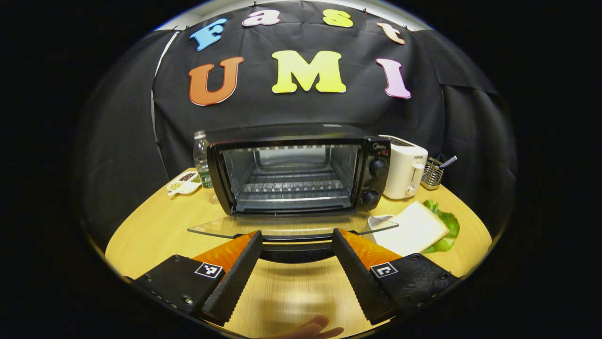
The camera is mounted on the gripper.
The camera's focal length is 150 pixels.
Of the white toaster at 404,172 and the door handle at 296,247, the one sitting further away is the white toaster.
Ranking the spot at 214,145 and the electric oven at 301,172 by depth, the farther comes out as the electric oven at 301,172.
Depth-wise, the spot at 249,140 exceeds the spot at 394,264 by 165 millimetres.
Of the two, the spot at 368,207 and the spot at 201,113, the farther is the spot at 201,113.
The spot at 248,81 lies at roughly 541 millimetres from the camera.
Between the spot at 368,207 and the spot at 201,113, the distance is 789 millimetres.
